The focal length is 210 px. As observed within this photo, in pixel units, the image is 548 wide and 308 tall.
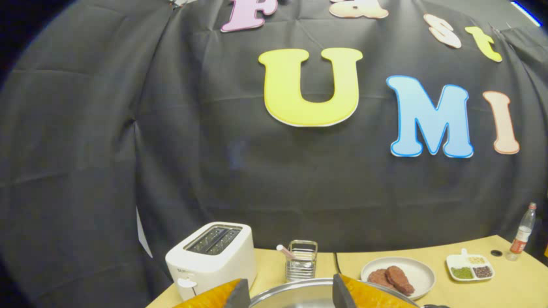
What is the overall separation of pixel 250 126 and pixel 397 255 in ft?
2.338

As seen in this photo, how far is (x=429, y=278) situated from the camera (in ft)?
1.140

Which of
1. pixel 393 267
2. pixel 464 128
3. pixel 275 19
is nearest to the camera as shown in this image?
pixel 393 267

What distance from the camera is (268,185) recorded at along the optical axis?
68.5 cm

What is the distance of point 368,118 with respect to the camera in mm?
626

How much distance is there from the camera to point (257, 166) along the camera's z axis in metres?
0.691

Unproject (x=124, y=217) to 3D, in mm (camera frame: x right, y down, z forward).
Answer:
(-591, 255, 626)

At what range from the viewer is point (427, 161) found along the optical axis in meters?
0.590

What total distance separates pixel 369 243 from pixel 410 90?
64.8 cm

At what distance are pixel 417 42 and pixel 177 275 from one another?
113.2 cm

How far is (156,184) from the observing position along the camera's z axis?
0.741 meters

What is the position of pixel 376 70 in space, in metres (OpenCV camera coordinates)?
(0.349, -0.348, 0.619)

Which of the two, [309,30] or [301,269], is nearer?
[301,269]

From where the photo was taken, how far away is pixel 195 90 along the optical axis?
0.743 meters

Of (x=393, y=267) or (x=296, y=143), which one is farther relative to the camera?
(x=296, y=143)

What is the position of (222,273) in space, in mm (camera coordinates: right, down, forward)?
(-100, 242, 315)

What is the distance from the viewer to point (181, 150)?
0.738 meters

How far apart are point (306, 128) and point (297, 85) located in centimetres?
17.5

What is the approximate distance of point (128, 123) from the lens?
2.299 feet

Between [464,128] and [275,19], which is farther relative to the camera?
[275,19]

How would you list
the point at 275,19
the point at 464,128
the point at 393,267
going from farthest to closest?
the point at 275,19, the point at 464,128, the point at 393,267

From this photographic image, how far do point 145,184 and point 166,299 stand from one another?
53.4 centimetres

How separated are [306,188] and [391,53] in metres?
0.655
